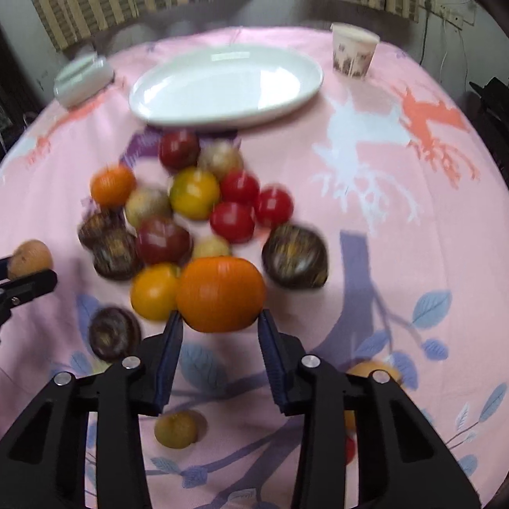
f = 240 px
- the red tomato at column 232, row 221 est. width: 0.032 metres.
- which nearer the red tomato at column 232, row 221 vs the orange at column 221, row 292: The orange.
- grip width for the orange at column 221, row 292: 0.043 metres.
- distance between the white plate at column 237, row 85 and the red tomato at column 232, row 221: 0.236 metres.
